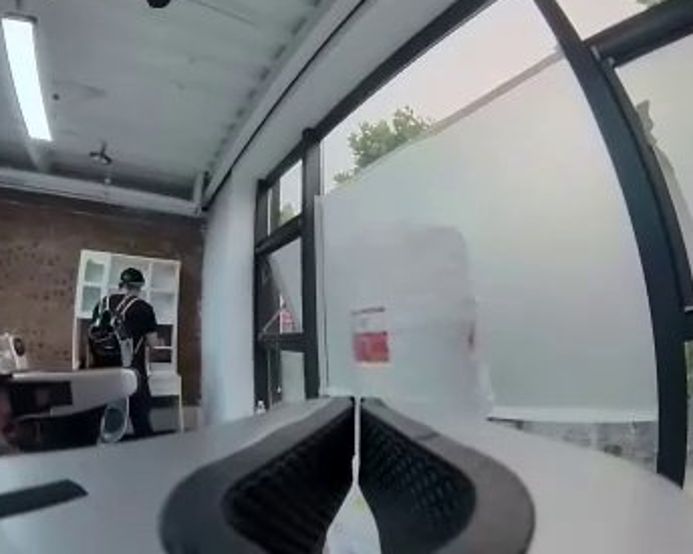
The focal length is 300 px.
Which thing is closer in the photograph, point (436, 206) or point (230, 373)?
point (436, 206)

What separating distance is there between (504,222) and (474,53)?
2.658 ft

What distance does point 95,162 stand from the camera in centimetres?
258.6

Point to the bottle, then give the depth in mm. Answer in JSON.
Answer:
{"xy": [399, 313], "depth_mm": 517}

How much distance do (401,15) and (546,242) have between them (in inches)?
51.52

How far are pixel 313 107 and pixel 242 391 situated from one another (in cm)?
228.3

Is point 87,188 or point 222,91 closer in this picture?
point 222,91

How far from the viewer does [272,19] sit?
4.783ft

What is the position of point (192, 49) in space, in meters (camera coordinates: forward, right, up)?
(1.588, -1.030, 1.465)

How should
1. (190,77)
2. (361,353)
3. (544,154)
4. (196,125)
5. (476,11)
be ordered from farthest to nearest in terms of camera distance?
1. (196,125)
2. (190,77)
3. (476,11)
4. (544,154)
5. (361,353)

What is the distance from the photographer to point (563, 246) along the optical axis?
82.5 centimetres

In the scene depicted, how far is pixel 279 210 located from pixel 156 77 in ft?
4.821

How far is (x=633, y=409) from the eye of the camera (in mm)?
617

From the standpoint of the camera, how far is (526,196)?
3.030 feet

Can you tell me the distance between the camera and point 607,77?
2.035 ft

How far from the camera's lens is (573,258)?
79.7cm

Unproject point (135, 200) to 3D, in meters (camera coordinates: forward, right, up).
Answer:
(2.864, -2.254, 0.785)

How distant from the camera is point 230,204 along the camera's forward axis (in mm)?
2693
